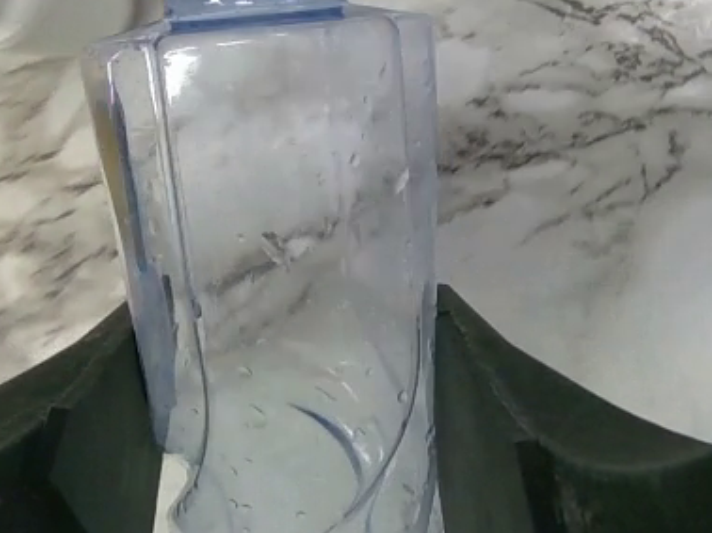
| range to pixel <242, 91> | 10 cm. |
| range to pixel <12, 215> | 25 cm. |
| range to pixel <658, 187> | 18 cm. |
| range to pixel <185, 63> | 10 cm. |
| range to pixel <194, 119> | 10 cm. |
